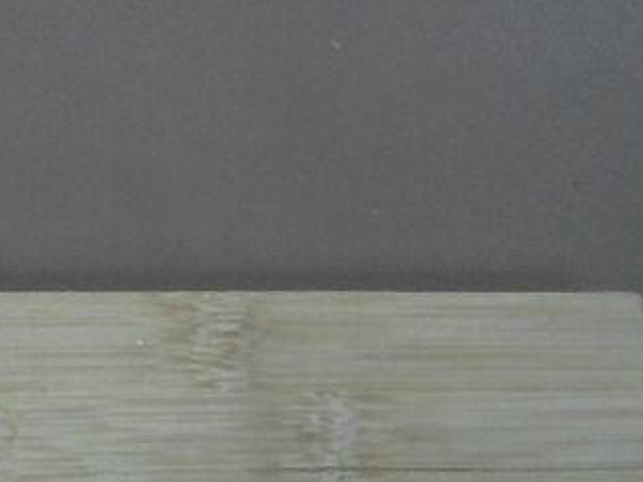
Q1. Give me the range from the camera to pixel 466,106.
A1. Maybe 0.213 meters.

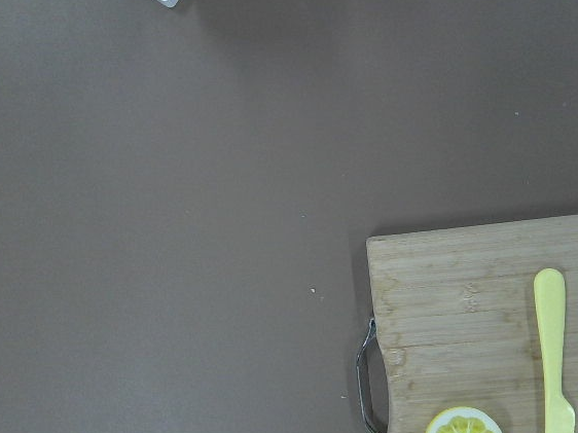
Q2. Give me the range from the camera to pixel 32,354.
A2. Maybe 0.410 meters.

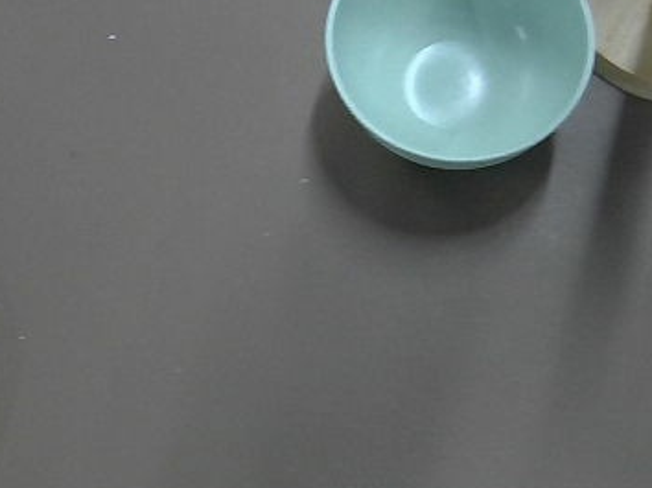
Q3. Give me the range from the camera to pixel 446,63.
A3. Maybe 0.475 meters.

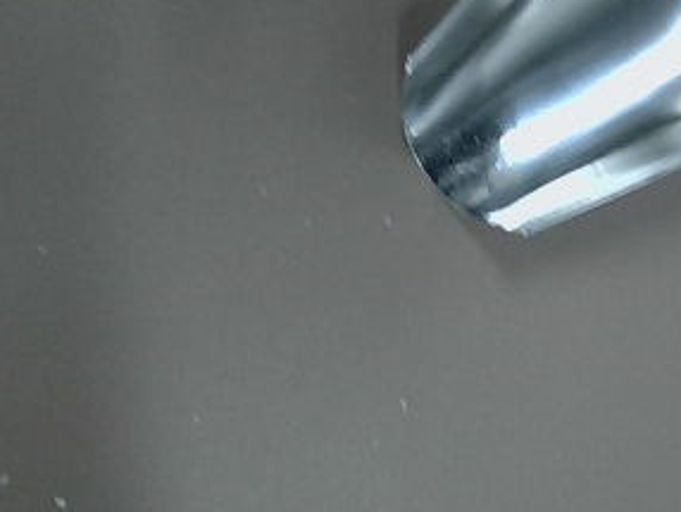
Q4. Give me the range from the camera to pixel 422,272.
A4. Maybe 0.377 meters.

